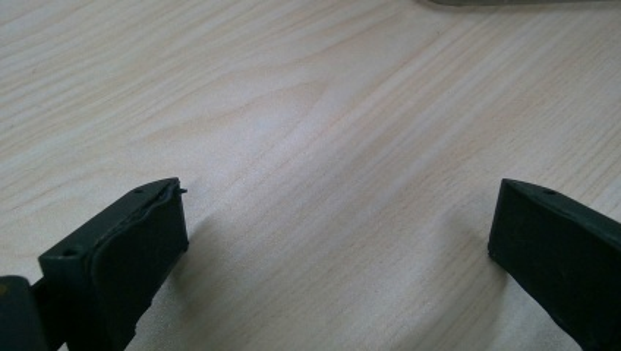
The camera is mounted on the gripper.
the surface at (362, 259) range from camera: 4 inches
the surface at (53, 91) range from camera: 5 inches
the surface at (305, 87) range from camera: 5 inches
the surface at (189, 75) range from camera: 5 inches
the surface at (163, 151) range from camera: 4 inches
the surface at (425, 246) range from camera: 4 inches
